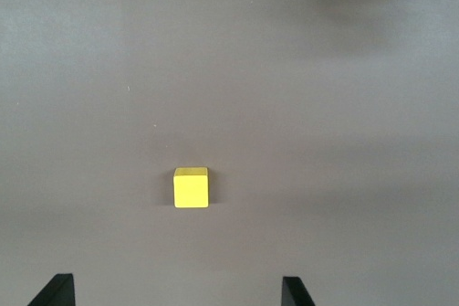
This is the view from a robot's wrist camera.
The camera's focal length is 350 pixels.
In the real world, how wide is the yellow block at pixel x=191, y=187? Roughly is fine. Around 2 inches across.
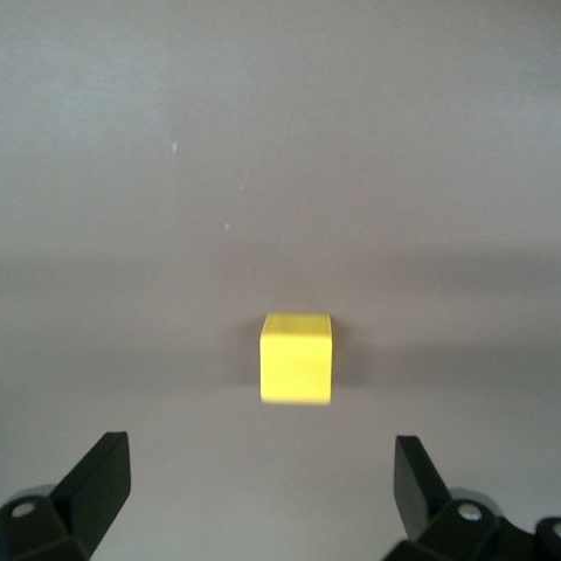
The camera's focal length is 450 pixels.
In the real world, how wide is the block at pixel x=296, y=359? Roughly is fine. Around 2 inches across.
